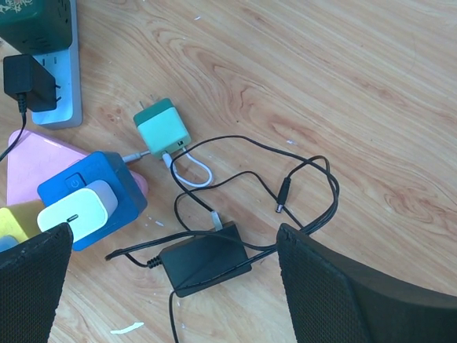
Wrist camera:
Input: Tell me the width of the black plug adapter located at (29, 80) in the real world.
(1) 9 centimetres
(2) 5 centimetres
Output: 2
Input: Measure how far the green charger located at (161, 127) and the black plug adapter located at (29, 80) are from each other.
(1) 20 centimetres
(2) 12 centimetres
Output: 2
